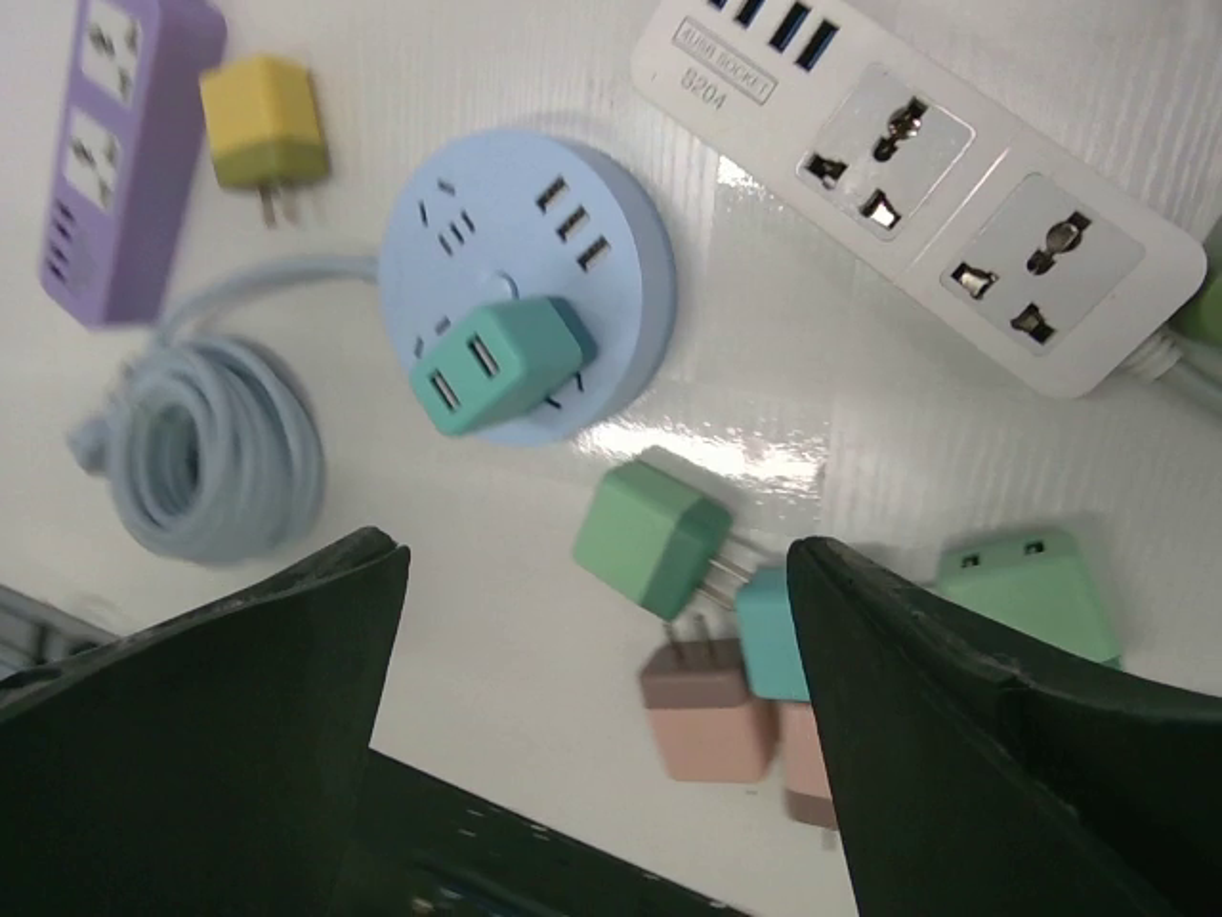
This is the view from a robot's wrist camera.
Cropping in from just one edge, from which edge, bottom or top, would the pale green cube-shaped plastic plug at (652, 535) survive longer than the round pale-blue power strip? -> top
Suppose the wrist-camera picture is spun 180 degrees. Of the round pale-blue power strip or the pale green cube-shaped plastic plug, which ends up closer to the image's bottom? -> the round pale-blue power strip
